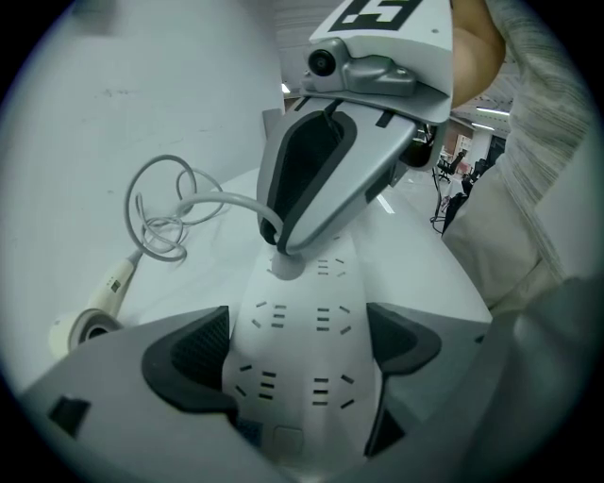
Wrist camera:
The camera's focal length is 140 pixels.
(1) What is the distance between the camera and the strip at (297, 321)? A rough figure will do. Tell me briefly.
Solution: I'd say 0.09 m.
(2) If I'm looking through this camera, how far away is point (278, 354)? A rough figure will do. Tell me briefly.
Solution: Somewhere near 0.08 m.
